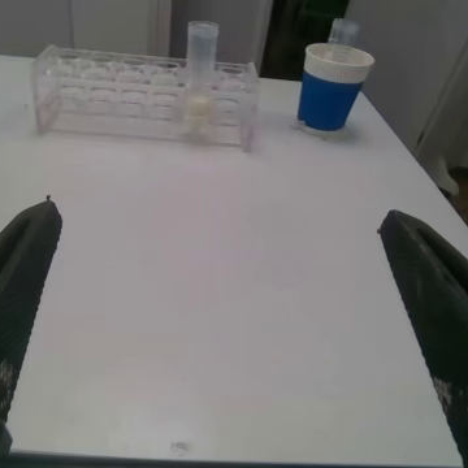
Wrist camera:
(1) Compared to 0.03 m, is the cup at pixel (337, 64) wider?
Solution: Yep
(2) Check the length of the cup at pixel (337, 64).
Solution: Roughly 0.097 m
